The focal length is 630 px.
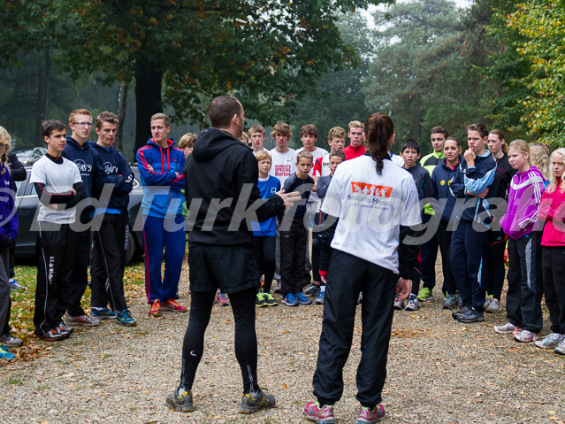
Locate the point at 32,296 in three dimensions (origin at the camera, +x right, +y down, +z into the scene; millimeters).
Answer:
(-3665, 1243, 9263)

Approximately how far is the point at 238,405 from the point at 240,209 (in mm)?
1571

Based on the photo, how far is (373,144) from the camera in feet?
15.5

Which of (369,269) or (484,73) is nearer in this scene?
(369,269)

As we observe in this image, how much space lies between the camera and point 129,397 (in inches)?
204

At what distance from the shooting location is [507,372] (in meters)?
5.96

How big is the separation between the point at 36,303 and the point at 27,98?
52.3 meters

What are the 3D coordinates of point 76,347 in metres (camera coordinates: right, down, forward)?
(-2.16, 1.42, 6.64)

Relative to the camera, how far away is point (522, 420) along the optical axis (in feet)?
15.8

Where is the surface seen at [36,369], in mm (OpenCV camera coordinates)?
(-2283, 1462, 5873)

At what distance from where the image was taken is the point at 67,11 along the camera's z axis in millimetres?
19480

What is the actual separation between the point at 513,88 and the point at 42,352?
26.6 metres

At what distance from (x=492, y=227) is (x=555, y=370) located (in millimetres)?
2272

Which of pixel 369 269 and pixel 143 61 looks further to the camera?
pixel 143 61

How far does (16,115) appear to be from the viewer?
53.9m

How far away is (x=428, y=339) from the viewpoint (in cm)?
706

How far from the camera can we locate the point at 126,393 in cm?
528

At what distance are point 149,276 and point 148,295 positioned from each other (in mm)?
280

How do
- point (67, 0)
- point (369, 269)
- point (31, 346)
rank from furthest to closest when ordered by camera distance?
point (67, 0), point (31, 346), point (369, 269)

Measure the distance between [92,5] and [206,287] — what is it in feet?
53.6

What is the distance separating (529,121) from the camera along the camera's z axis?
1882 centimetres

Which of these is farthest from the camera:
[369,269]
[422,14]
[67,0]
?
[422,14]

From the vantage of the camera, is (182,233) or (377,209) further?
(182,233)
